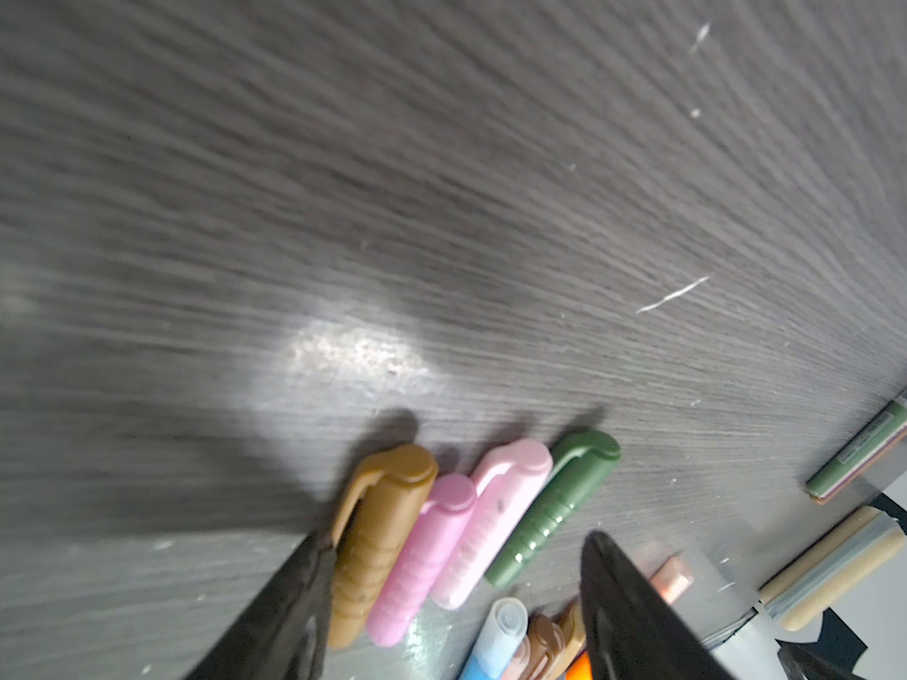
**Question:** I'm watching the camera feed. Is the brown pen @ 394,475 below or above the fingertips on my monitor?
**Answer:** Above

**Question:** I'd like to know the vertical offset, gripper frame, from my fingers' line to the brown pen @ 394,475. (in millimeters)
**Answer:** 20 mm up

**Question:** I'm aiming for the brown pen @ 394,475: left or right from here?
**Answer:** Left

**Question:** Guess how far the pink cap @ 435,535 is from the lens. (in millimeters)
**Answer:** ~104 mm

